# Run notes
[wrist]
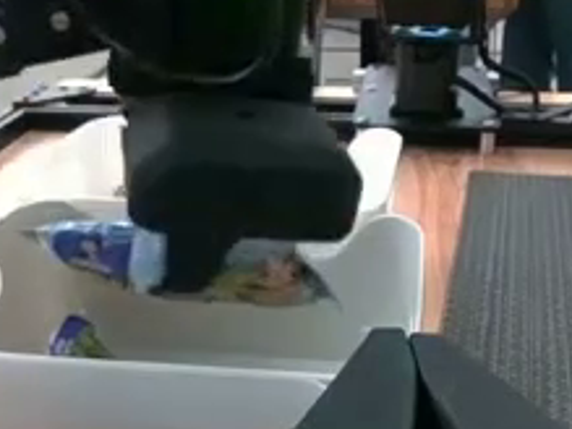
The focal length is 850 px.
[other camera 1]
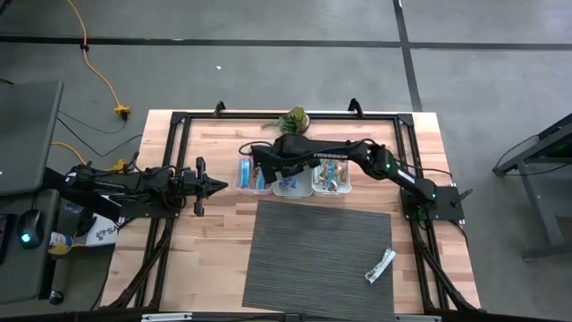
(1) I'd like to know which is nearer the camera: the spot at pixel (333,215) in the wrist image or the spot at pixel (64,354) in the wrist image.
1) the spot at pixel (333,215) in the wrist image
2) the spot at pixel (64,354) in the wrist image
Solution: 1
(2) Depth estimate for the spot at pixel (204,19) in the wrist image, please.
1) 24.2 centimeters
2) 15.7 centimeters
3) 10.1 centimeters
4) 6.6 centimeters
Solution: 1
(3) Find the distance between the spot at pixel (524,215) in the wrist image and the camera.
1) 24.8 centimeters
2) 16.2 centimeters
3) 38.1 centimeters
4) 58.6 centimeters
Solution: 4
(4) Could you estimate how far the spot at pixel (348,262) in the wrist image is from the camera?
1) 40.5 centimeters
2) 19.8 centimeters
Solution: 1
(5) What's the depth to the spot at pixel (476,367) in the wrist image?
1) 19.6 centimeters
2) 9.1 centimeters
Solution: 2
